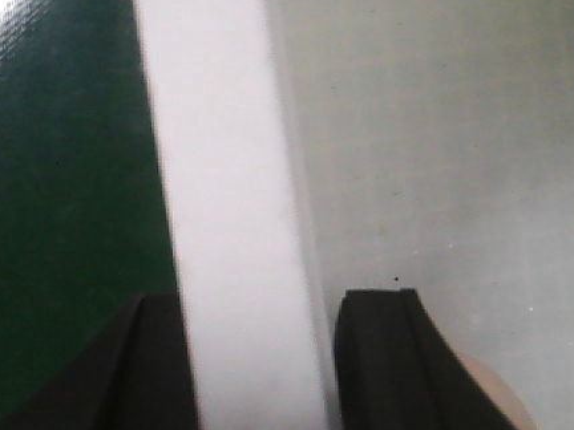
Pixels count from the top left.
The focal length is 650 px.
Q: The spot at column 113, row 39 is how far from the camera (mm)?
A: 314 millimeters.
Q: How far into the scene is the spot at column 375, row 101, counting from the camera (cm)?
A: 30.4 centimeters.
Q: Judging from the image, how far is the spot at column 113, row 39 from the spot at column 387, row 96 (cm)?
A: 13.5 centimeters.
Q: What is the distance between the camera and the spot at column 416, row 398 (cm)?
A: 8.8 centimeters.
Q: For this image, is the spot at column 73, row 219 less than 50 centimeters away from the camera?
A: Yes.
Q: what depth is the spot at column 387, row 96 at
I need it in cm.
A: 30.4 centimeters.
